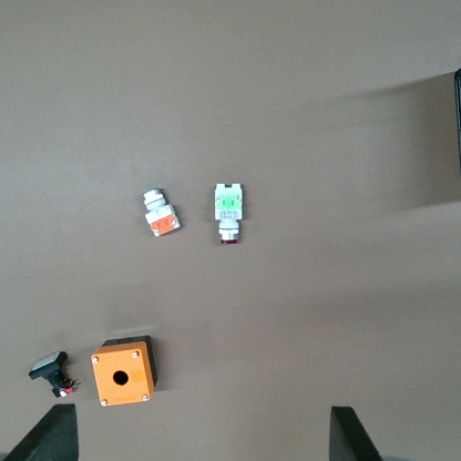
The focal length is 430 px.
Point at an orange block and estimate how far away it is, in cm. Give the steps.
Position in the image: (124, 368)
Opposite edges: (120, 340), (129, 402)
Span in pixels = √((129 − 120)² + (402 − 340)²) = 63 px
Actual span ≈ 8.8 cm
Depth = focal length × actual span ÷ span in pixels = 430 × 8.8 ÷ 63 = 60.1 cm
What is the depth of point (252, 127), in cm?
59.9
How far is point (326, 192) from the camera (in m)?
0.611
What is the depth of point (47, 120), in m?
0.600
